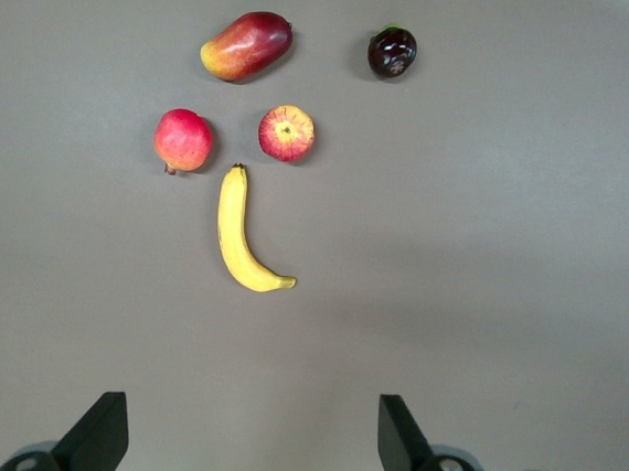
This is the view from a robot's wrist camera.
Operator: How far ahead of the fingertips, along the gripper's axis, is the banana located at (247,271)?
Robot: Around 44.5 cm.
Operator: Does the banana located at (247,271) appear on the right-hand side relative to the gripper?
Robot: No.
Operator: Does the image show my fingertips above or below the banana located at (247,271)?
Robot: Below.
